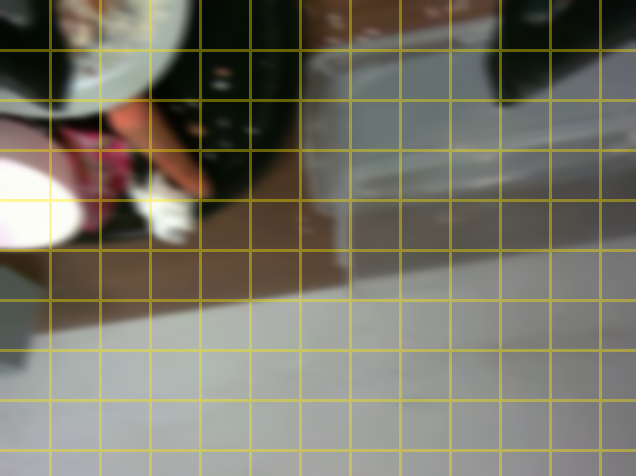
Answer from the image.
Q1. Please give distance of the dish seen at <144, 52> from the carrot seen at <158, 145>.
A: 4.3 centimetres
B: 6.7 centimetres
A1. B: 6.7 centimetres

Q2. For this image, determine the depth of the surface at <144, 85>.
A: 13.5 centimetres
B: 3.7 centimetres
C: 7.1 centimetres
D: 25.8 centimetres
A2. D: 25.8 centimetres

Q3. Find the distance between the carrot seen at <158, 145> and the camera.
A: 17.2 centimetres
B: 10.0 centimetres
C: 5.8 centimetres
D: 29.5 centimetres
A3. D: 29.5 centimetres

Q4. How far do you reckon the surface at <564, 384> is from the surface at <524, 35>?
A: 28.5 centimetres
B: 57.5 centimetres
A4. B: 57.5 centimetres

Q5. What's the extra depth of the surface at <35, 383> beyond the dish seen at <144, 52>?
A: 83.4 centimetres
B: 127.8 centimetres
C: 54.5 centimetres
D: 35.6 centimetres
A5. D: 35.6 centimetres

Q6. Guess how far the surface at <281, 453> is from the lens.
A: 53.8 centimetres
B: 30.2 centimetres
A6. A: 53.8 centimetres

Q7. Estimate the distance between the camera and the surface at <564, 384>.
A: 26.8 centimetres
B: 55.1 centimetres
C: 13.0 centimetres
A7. B: 55.1 centimetres

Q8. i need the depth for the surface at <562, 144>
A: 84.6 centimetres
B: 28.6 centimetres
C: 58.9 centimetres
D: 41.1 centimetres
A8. D: 41.1 centimetres

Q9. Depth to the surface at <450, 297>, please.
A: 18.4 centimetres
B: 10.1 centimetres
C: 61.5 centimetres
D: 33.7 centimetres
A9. C: 61.5 centimetres

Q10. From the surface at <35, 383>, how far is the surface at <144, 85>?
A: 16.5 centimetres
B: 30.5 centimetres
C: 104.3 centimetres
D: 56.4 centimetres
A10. D: 56.4 centimetres

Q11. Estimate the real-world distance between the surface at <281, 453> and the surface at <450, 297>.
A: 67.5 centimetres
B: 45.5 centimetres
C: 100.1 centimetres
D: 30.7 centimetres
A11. D: 30.7 centimetres

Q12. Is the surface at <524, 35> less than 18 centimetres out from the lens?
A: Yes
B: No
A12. A: Yes

